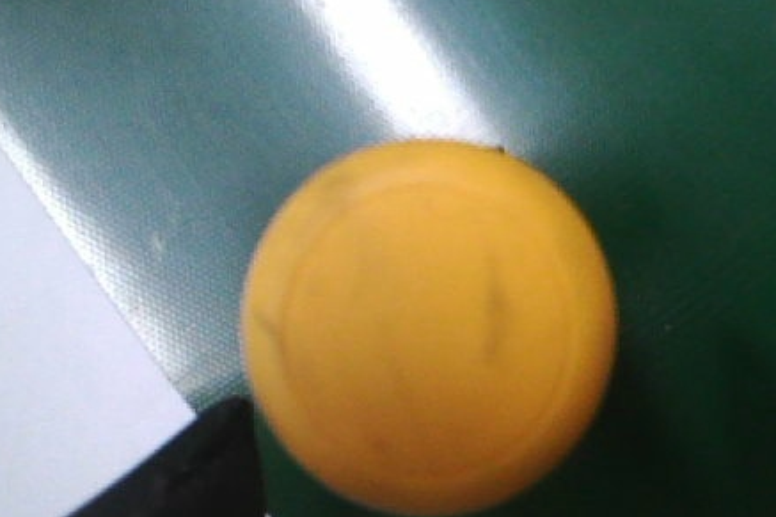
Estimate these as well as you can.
In the camera on the hand, the yellow button is how much up or down from the gripper center line?
Up 2.5 cm

how much do we shift the wrist sideways to center the fingers on the yellow button
Left 1.4 cm

For this image, determine the depth of the yellow button.
10.5 cm

